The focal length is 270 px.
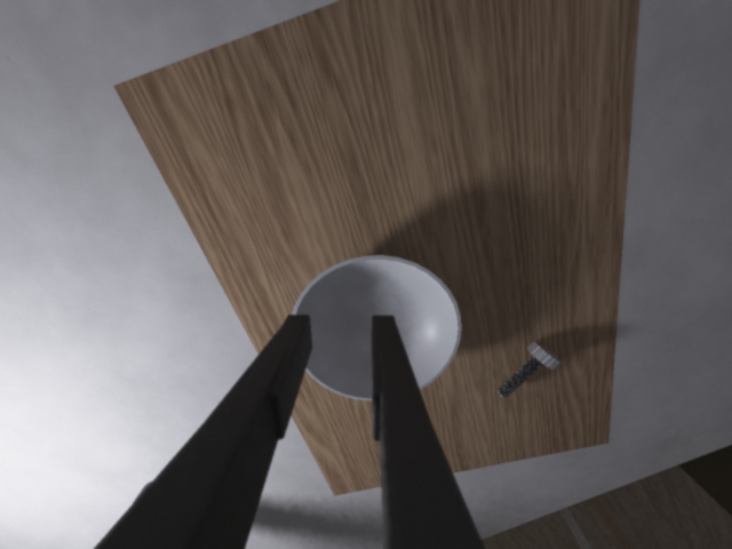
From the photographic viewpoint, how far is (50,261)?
0.24m

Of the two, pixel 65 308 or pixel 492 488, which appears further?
pixel 492 488

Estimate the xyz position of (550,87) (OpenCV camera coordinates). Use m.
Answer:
(0.135, -0.137, 0.198)

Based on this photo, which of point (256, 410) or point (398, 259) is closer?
point (256, 410)

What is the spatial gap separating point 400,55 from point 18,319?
425mm

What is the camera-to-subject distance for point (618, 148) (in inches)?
8.39

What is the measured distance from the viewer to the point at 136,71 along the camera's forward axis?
0.630 ft

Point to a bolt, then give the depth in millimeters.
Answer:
(530, 368), 272 millimeters

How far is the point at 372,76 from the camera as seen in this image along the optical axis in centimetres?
19.4

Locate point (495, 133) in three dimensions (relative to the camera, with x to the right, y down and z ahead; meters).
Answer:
(0.100, -0.109, 0.208)

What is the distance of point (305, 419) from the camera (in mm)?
320

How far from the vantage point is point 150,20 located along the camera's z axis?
0.18 metres

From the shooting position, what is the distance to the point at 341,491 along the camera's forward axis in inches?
14.62

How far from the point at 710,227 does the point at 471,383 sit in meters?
0.26

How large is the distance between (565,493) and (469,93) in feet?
1.70

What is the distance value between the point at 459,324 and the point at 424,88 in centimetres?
18.3

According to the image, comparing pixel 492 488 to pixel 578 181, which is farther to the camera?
pixel 492 488

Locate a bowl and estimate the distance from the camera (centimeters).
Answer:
(366, 296), 25.6 centimeters

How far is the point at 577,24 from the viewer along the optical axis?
18.4cm
